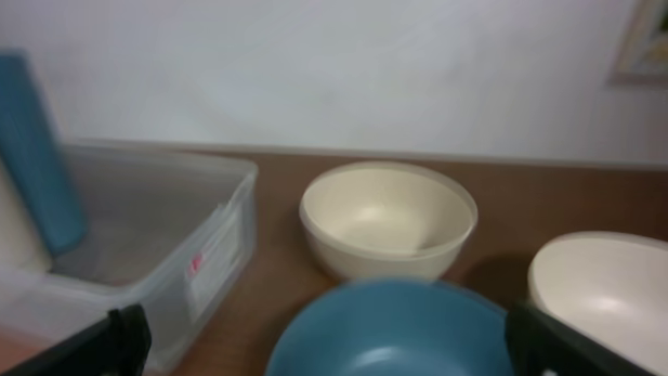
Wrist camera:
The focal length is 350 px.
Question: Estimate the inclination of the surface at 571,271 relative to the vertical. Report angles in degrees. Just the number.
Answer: 19

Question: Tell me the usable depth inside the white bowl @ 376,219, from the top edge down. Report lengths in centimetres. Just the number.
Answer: 6.5

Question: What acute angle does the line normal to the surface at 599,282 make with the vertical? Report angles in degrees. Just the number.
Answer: 70

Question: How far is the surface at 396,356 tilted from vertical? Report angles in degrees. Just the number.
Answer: 60

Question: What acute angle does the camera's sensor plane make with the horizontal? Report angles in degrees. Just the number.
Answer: 61

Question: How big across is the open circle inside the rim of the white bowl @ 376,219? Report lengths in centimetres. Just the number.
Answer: 15.9

